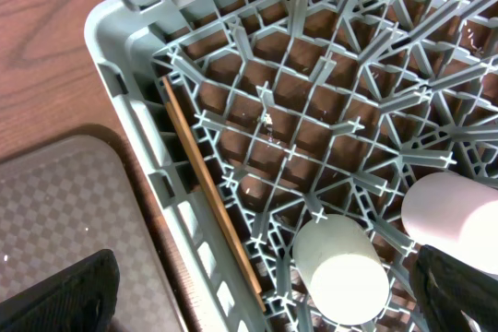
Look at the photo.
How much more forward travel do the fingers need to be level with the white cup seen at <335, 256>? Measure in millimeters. 101 mm
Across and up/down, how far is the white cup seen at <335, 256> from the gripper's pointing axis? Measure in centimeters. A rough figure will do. 5 cm right, 8 cm down
